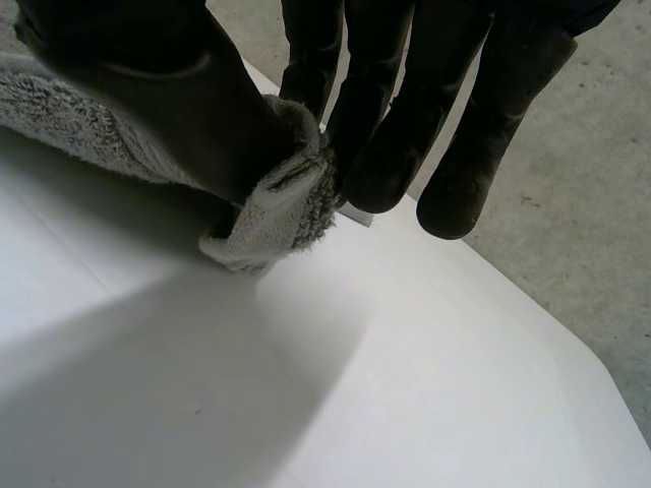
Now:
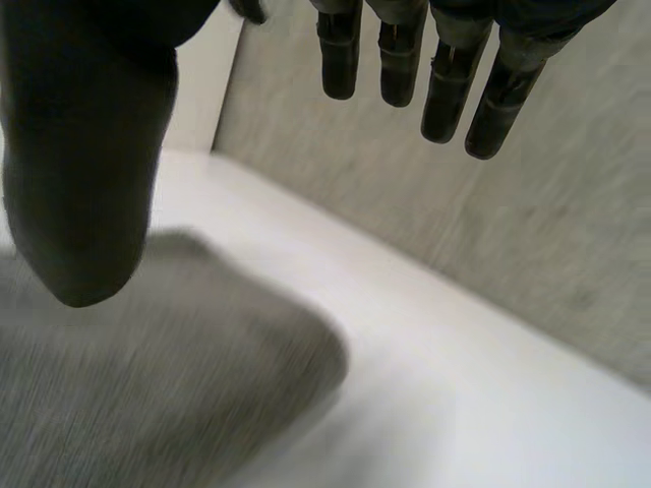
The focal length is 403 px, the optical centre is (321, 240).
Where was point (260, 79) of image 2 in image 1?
out of view
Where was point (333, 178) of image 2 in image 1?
out of view
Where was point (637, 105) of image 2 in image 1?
out of view
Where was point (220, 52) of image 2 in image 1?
out of view
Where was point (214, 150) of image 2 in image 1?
out of view
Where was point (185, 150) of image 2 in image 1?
out of view
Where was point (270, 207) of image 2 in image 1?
out of view
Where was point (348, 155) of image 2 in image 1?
out of view
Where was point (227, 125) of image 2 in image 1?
out of view
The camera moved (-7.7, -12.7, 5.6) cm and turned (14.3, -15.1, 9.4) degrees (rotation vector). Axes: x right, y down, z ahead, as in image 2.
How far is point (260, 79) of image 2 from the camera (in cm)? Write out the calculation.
Match in image 1: out of view, so can't triangulate
Estimated depth ≈ 83.4 cm
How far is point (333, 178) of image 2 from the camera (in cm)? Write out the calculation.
Match in image 1: out of view, so can't triangulate
Estimated depth ≈ 75.5 cm
